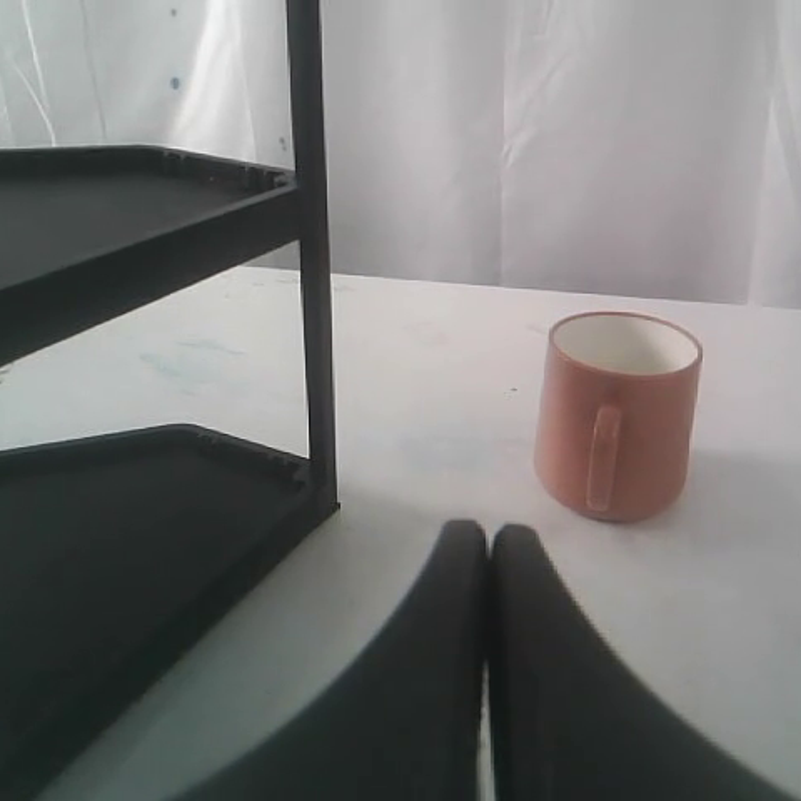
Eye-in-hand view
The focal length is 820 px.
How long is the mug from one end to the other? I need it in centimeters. 11.9 cm
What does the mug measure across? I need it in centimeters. 8.0 cm
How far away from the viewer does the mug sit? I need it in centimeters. 42.3 cm
